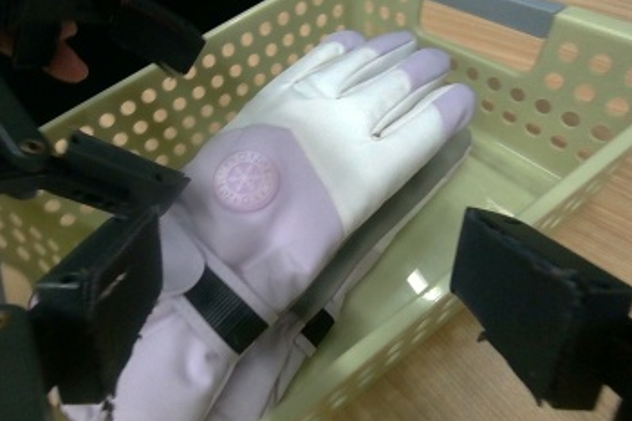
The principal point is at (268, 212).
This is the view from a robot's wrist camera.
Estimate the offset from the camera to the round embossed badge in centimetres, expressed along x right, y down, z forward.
(-1.0, -1.5, 17.6)
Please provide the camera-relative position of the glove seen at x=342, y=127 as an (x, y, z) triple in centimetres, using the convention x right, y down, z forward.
(3.4, -4.0, 18.2)
